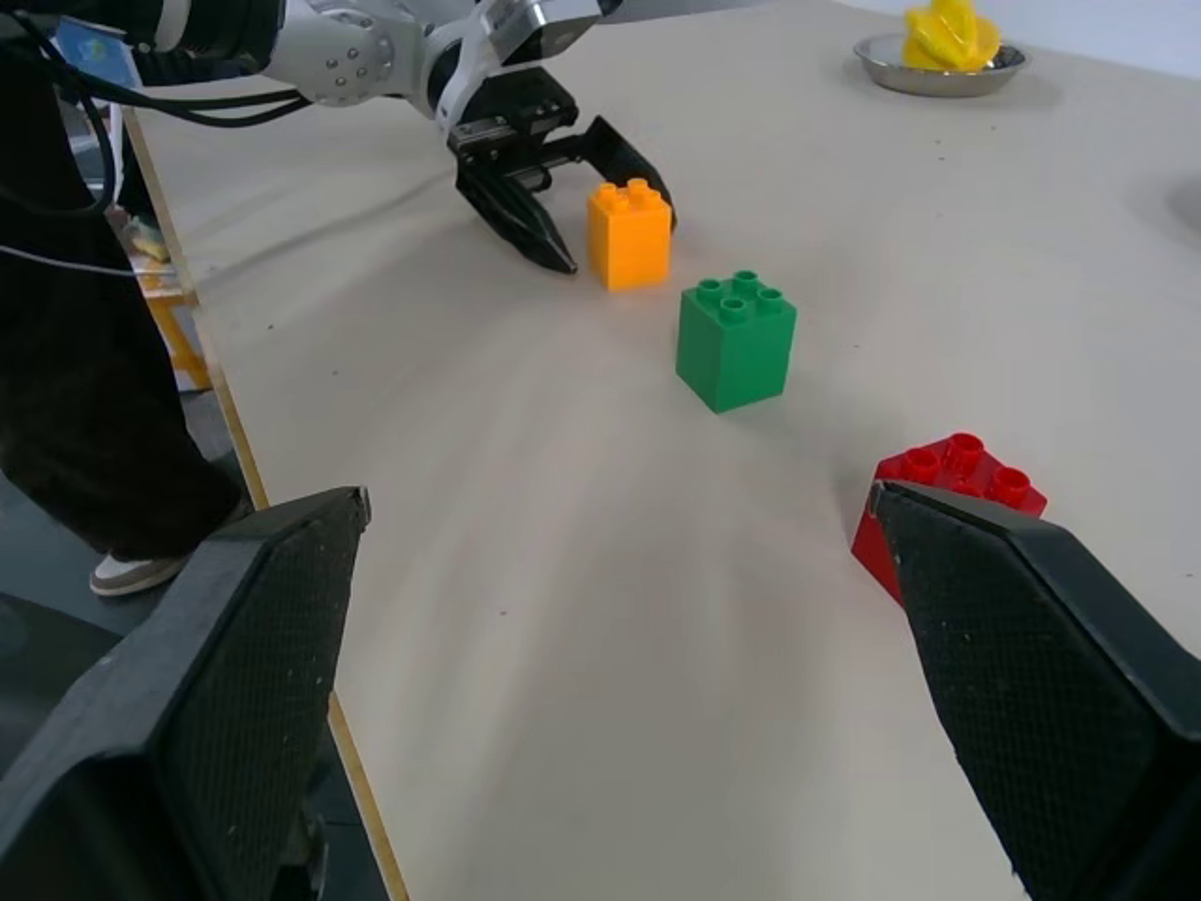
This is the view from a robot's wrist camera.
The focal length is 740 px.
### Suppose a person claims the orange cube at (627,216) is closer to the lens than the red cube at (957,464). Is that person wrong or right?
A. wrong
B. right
A.

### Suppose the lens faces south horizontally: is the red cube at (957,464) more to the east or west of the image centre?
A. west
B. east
A.

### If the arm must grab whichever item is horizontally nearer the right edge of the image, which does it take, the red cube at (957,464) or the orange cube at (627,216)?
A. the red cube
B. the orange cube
A.

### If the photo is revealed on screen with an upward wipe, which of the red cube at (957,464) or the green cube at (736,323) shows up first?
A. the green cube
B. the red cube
B.

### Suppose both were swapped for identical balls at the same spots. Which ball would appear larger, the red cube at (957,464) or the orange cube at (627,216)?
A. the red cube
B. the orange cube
A.

